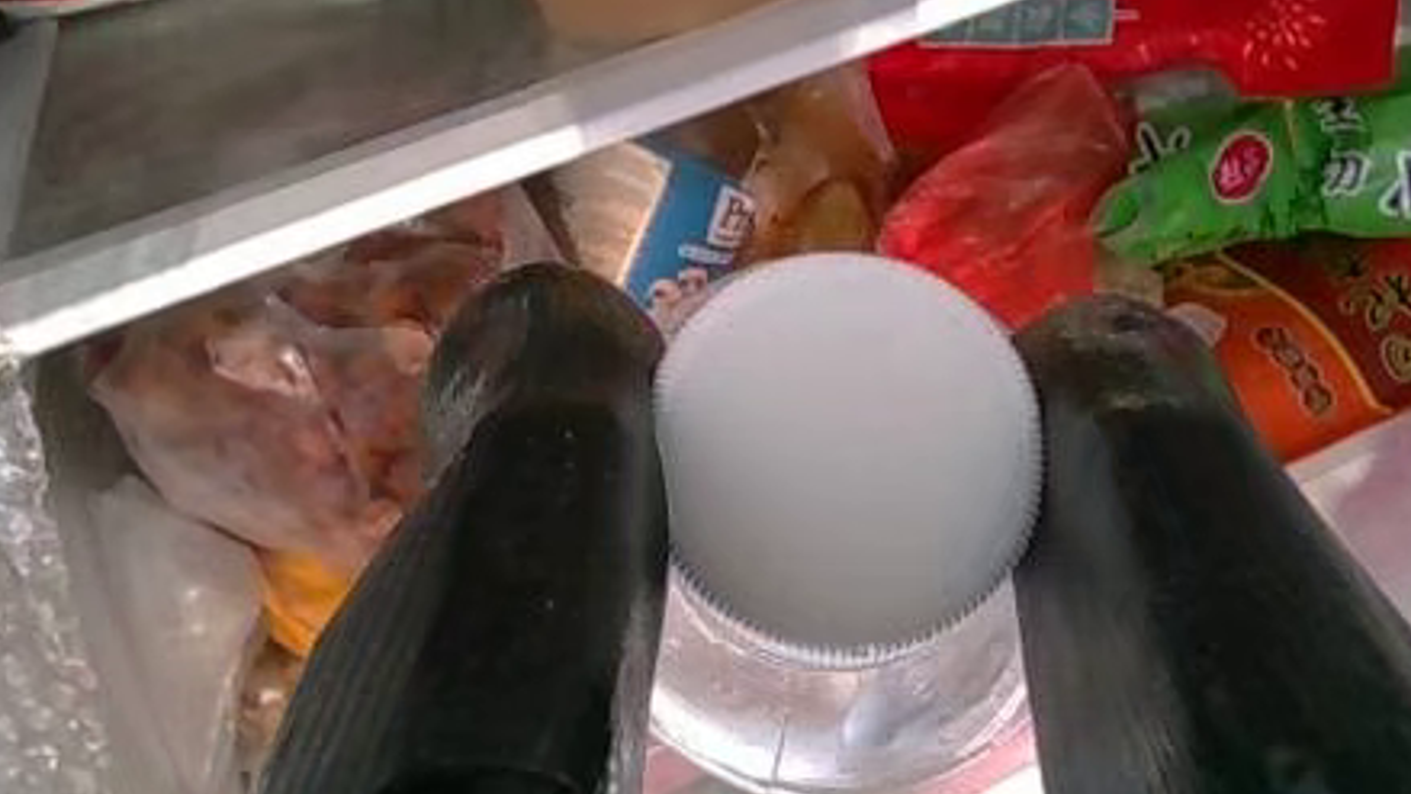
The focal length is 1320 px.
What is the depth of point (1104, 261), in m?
0.471
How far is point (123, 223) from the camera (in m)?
0.353
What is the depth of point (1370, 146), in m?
0.471
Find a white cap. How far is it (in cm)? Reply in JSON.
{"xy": [843, 409], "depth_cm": 9.0}
